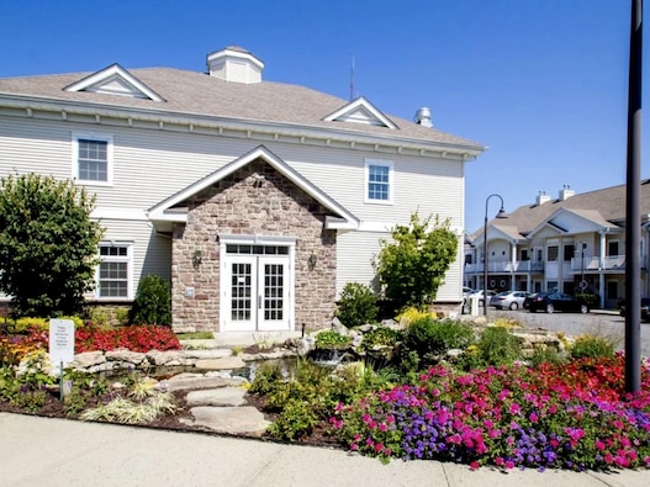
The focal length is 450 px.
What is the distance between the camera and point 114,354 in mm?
9415

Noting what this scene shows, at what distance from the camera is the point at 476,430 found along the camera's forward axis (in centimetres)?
471

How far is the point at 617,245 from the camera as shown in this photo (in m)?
36.1

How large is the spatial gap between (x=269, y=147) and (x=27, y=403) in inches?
510

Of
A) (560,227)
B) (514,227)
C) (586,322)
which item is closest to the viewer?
(586,322)

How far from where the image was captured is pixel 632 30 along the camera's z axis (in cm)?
591

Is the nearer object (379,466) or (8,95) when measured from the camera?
(379,466)

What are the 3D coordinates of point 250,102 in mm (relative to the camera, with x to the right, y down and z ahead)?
(-3141, -5965, 18933)

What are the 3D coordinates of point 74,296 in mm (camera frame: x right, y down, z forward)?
(-7227, 1530, 12872)

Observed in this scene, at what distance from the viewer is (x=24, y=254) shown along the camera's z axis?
11442 millimetres

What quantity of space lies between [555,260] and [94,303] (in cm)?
3884

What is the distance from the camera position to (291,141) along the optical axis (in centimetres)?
1765

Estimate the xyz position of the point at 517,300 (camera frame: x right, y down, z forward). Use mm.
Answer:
(15809, 4662, 36711)

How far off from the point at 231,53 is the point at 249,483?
70.1 ft

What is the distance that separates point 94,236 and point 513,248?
41907 millimetres

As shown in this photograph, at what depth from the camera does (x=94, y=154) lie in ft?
51.3

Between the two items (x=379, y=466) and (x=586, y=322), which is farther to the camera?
(x=586, y=322)

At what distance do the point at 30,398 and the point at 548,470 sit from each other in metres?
6.62

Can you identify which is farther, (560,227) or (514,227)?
(514,227)

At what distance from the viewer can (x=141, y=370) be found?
9151 mm

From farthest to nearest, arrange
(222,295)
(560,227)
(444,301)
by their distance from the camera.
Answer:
(560,227)
(444,301)
(222,295)

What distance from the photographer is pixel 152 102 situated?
16272mm

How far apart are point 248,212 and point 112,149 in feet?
19.2
